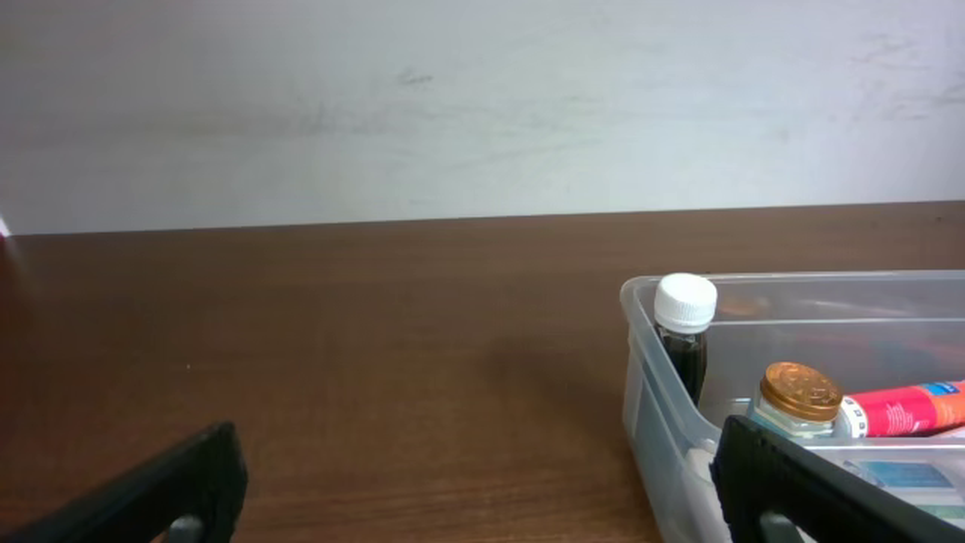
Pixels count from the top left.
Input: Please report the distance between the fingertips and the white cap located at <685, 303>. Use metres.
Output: approx. 0.188 metres
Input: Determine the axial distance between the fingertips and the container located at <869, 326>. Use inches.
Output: approx. 7.6 inches
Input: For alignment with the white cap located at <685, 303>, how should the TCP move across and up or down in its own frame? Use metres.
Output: right: 0.104 metres, down: 0.052 metres
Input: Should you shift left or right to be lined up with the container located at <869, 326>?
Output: right
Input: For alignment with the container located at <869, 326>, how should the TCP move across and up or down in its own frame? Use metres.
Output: right: 0.246 metres, down: 0.095 metres
